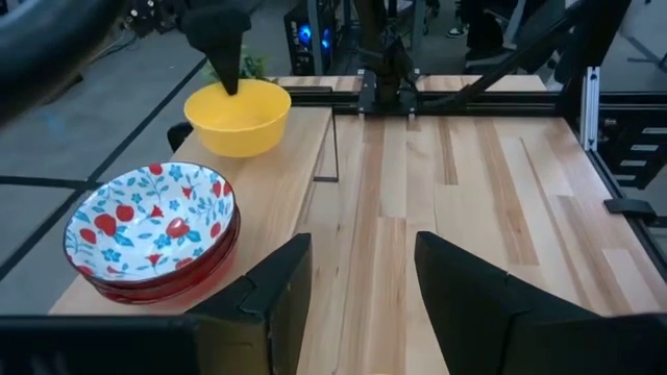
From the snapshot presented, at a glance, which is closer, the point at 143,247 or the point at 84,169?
the point at 143,247

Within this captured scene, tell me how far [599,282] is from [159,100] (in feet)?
10.30

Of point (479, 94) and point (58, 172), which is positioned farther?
point (58, 172)

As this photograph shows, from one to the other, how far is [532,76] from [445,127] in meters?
0.31

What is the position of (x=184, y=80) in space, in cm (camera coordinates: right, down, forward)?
(-137.6, -100.8, 306.0)

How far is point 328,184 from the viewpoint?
605mm

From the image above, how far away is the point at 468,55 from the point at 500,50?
0.757 ft

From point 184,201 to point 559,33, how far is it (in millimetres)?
665

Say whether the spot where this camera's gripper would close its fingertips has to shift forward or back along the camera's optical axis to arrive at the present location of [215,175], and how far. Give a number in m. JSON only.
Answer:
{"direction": "forward", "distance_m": 0.180}

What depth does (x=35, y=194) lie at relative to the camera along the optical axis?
2.05 metres

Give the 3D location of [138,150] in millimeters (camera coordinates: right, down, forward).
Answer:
(-1365, -281, 2313)

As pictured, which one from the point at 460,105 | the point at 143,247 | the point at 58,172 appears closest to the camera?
the point at 143,247

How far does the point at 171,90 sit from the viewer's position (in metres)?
2.96

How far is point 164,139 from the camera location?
240.0cm

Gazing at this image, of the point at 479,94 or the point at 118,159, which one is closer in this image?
the point at 479,94

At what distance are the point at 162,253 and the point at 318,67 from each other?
2383 millimetres

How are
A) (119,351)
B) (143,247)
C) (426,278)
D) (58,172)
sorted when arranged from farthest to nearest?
(58,172) → (143,247) → (426,278) → (119,351)

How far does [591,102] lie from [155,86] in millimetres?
3270

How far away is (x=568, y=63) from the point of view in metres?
0.64

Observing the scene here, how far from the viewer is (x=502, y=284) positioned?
0.07 metres

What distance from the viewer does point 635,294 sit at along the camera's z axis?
16.18 inches

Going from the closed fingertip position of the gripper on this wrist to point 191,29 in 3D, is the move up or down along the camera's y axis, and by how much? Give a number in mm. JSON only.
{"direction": "up", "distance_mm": 172}

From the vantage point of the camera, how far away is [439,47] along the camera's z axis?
293.6 cm

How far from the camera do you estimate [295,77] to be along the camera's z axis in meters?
0.92

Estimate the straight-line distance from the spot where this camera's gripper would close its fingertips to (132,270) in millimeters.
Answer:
240

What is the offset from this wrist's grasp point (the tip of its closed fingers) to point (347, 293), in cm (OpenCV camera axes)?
(0.5, 11.6, 33.7)

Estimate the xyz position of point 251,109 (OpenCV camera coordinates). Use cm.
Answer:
(-10.9, -10.6, 43.8)
